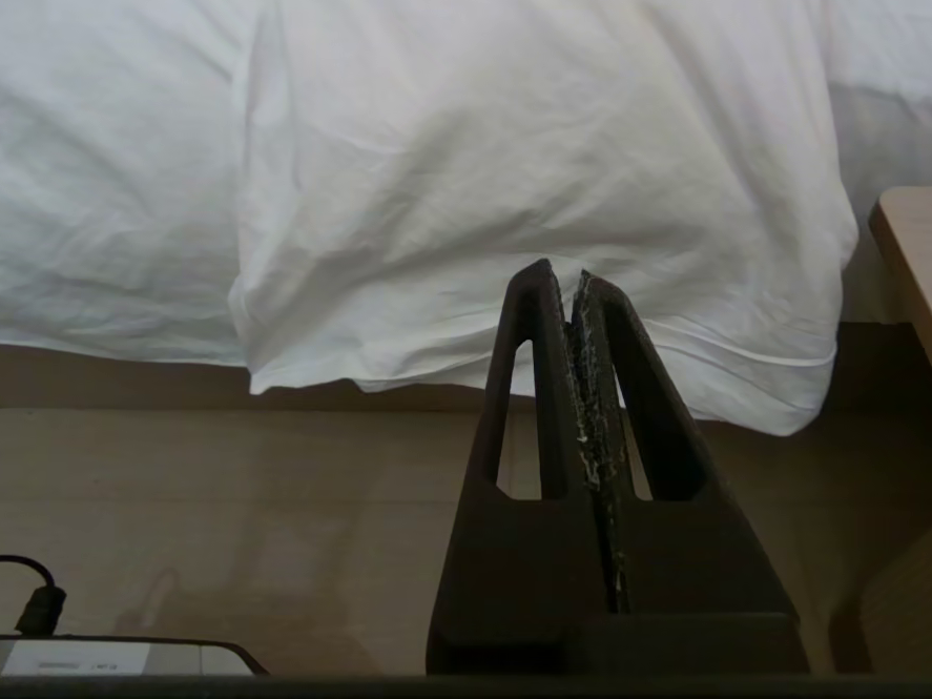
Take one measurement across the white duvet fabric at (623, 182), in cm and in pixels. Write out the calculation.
True size: about 35.6 cm
Edge pixels: (241, 170), (841, 190)
Size in pixels = sqrt((841 - 241)^2 + (190 - 170)^2) = 600 px
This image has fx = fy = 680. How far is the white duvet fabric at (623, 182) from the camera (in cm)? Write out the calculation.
Depth = focal length * true size / size in pixels = 680 * 35.6 / 600 = 40.3 cm
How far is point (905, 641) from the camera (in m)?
0.614
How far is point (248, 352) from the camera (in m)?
0.470
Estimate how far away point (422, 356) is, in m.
0.452
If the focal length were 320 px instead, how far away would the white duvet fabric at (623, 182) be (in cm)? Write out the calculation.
Depth = focal length * true size / size in pixels = 320 * 35.6 / 600 = 19.0 cm
